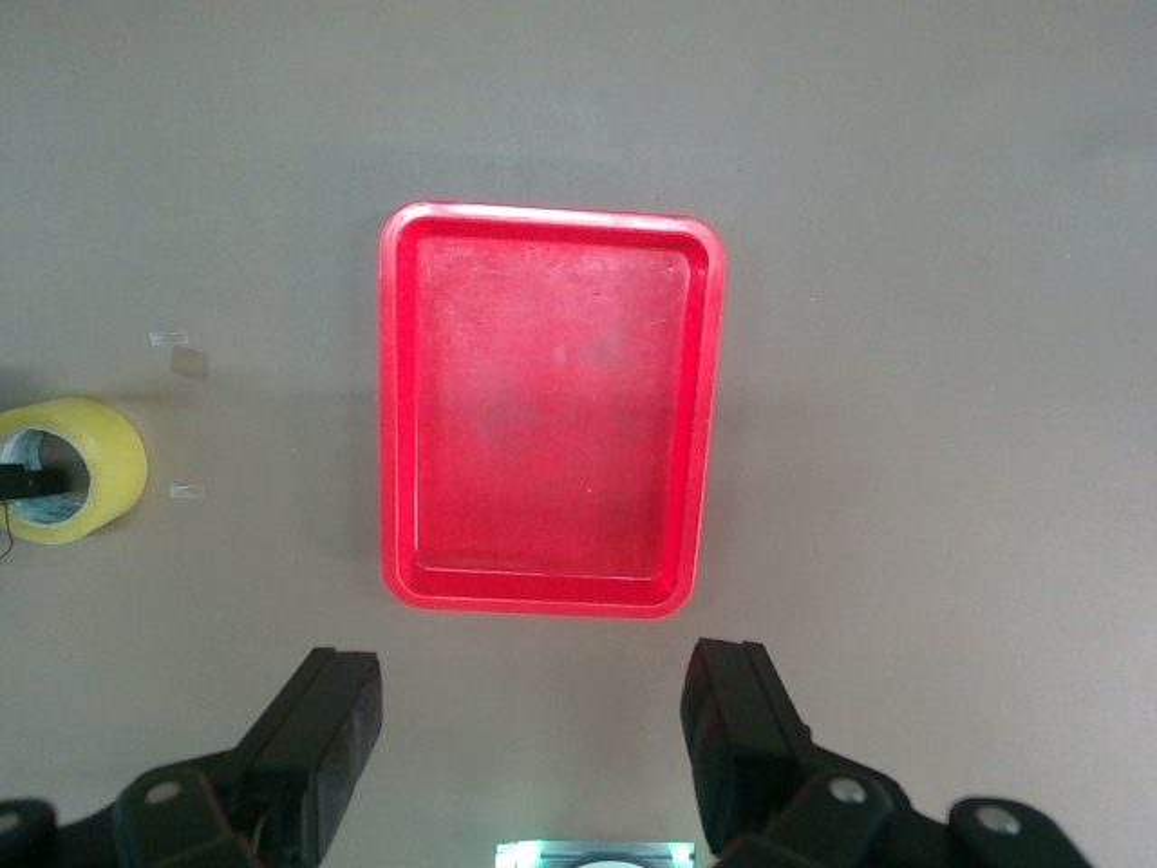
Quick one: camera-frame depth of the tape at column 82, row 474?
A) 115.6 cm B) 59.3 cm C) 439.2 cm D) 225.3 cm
B
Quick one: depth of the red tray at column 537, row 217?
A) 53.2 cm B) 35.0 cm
A
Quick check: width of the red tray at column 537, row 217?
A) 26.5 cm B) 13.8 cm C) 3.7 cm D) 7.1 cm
A
